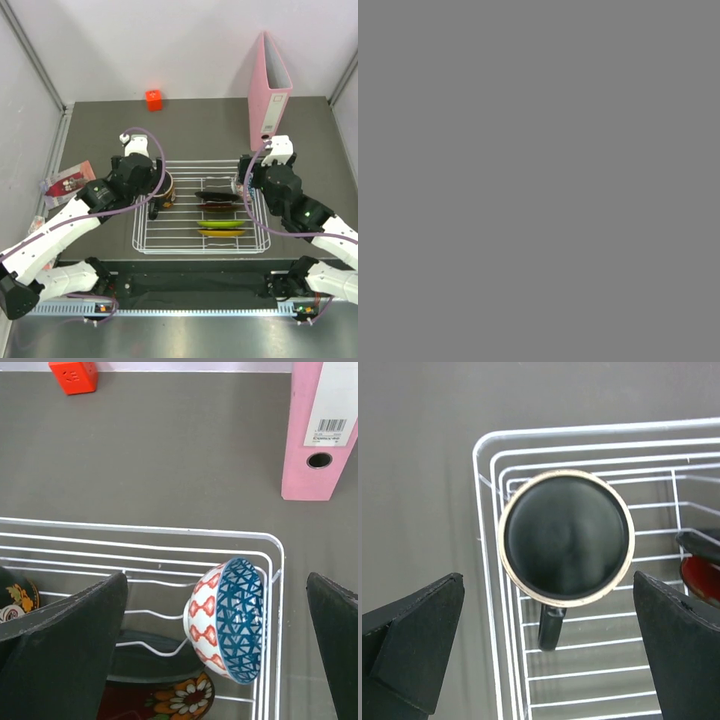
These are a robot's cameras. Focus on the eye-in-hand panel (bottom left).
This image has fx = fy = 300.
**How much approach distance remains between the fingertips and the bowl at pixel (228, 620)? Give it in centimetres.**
The bowl at pixel (228, 620): 5.1 cm.

